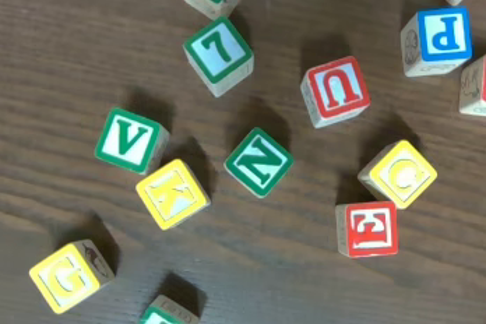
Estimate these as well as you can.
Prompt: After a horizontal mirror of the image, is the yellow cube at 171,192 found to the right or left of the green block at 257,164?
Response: right

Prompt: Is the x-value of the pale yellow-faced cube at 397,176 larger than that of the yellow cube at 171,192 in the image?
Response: yes

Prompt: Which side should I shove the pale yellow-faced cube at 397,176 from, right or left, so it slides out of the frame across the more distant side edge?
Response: right

